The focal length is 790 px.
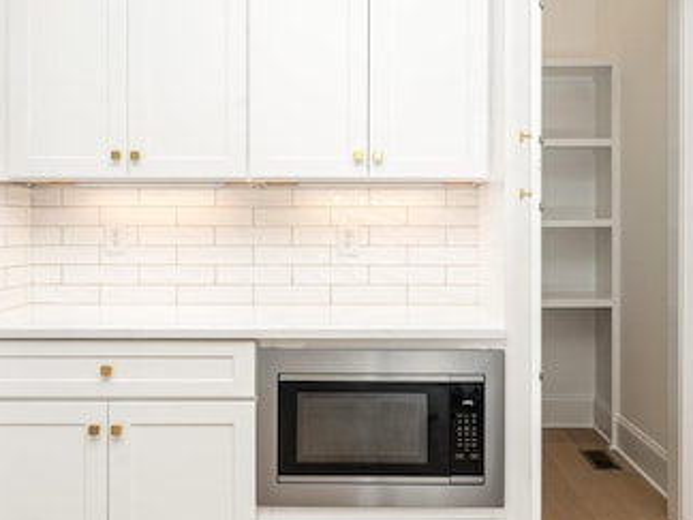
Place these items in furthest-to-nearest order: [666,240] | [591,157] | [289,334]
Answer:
[591,157] > [666,240] > [289,334]

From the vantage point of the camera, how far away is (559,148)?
182 inches

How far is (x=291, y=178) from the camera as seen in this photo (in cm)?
284

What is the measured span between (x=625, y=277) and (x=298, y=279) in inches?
85.0

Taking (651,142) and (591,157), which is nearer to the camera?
(651,142)

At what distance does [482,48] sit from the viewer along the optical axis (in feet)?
8.99

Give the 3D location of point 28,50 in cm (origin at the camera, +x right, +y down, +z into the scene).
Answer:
(-113, -75, 282)

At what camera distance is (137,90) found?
2.82 m

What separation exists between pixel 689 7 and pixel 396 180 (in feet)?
4.65

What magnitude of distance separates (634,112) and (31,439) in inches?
130

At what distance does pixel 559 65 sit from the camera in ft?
14.5

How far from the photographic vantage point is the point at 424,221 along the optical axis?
3121 millimetres

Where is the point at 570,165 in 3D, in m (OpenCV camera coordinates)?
(1.34, -0.56, 4.65)

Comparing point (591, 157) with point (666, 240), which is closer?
point (666, 240)

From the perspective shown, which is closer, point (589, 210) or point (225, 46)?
point (225, 46)

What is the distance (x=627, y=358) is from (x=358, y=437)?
89.8 inches

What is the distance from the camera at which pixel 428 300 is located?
10.3 ft

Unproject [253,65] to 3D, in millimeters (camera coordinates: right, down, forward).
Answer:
(-330, -696, 2804)

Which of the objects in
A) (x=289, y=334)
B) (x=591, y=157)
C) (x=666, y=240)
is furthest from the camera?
(x=591, y=157)

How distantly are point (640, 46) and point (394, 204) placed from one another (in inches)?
71.2

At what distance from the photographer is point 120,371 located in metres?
2.54

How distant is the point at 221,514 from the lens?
2.53 meters

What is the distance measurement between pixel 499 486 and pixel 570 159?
2.64 m
